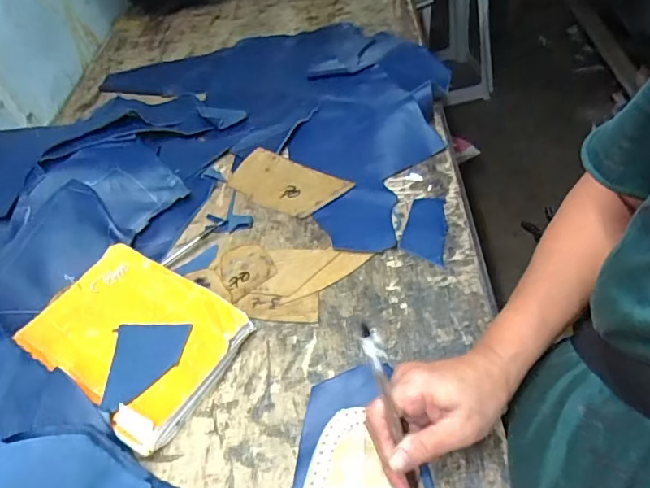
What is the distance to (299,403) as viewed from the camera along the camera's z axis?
425 mm

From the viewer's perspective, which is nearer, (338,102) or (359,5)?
(338,102)

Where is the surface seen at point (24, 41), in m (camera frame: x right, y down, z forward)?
(-0.479, -0.324, 0.800)

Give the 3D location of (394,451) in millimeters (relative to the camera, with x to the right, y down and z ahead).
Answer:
(48, 142, 334)

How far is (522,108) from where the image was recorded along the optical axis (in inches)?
75.61

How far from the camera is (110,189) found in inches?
23.61

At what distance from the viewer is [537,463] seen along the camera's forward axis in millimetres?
302

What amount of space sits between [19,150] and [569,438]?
2.219 ft

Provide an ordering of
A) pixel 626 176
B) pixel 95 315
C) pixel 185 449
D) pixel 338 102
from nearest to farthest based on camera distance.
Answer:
pixel 626 176
pixel 185 449
pixel 95 315
pixel 338 102

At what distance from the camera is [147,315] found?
1.603ft

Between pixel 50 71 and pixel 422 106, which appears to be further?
pixel 50 71

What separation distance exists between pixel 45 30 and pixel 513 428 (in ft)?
3.050

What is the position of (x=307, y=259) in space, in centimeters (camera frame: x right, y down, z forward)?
(-1.9, 1.6, 53.0)

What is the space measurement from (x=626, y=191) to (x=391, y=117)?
1.185 feet

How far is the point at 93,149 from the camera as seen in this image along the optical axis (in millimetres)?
620

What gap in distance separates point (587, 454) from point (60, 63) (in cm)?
96.2

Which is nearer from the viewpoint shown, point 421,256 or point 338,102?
point 421,256

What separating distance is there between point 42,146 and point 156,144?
13.5 centimetres

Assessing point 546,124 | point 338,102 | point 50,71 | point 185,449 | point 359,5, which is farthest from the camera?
point 546,124

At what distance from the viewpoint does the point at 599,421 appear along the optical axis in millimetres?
275

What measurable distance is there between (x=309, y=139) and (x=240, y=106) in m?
0.136

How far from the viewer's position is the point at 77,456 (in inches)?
14.90

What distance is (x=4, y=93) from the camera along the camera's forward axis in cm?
75.2
